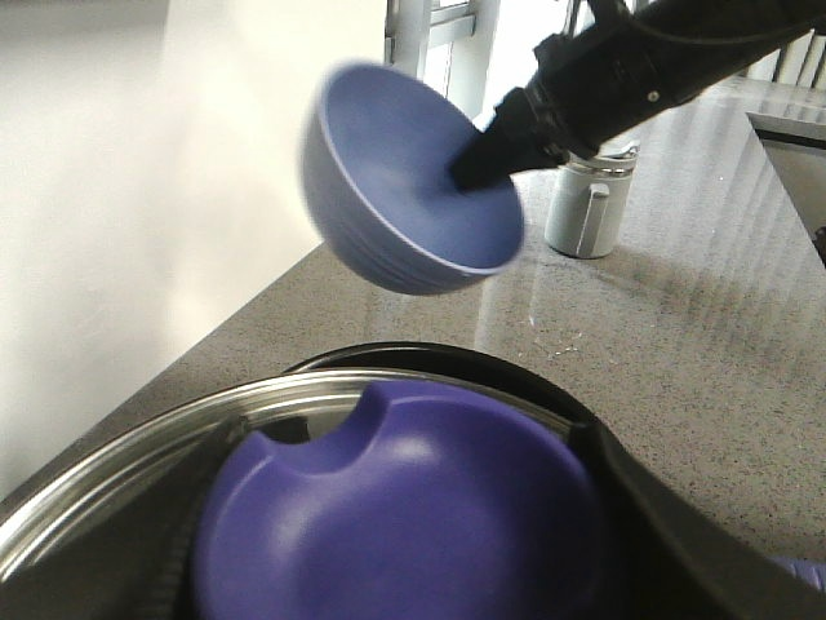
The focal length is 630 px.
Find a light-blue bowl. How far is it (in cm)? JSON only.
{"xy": [385, 136], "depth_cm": 40.6}
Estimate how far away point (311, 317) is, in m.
0.592
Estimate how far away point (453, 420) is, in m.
0.099
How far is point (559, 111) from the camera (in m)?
0.375
